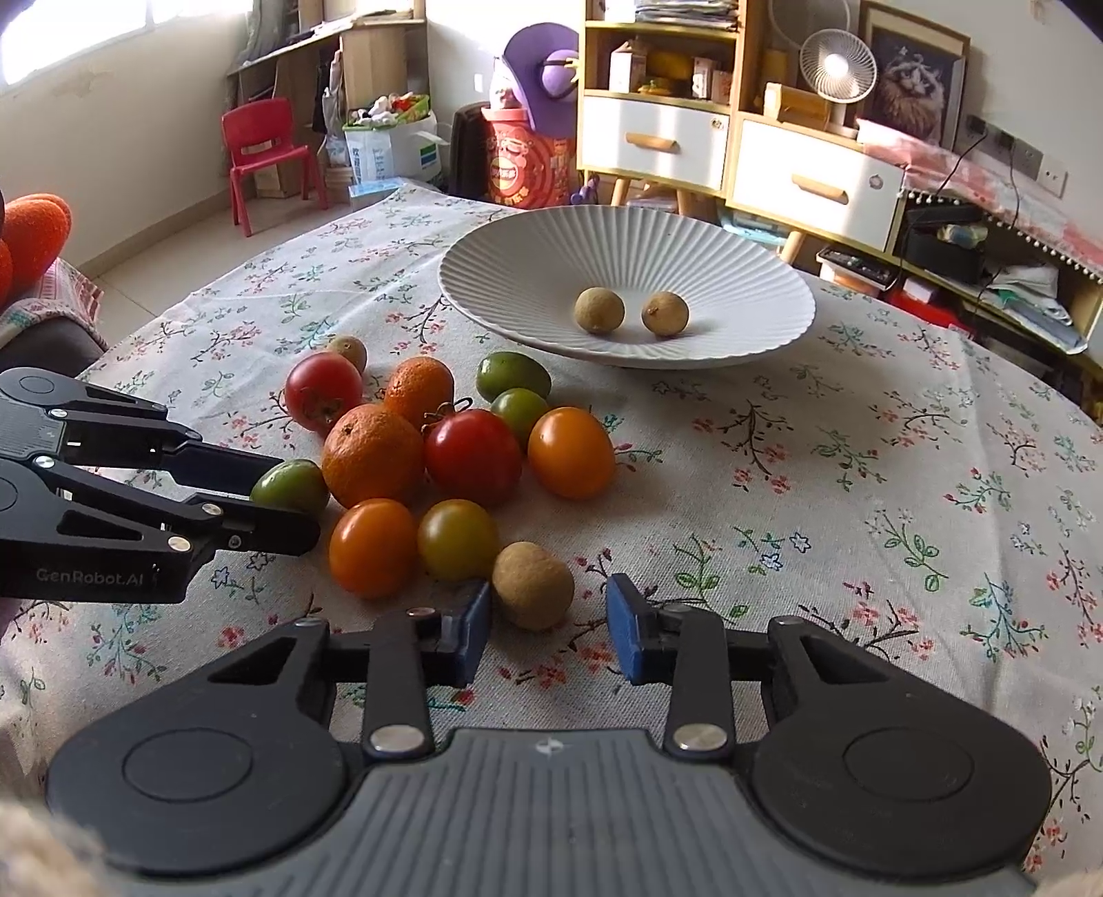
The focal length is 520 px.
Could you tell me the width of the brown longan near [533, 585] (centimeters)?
I'd estimate 2.6 cm.

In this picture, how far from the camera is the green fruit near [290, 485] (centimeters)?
The camera is 17.4 cm from the green fruit near [290, 485].

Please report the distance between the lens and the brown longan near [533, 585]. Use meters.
Somewhere near 0.147 m.

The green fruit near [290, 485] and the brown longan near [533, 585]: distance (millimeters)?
Around 99 mm, point to point.

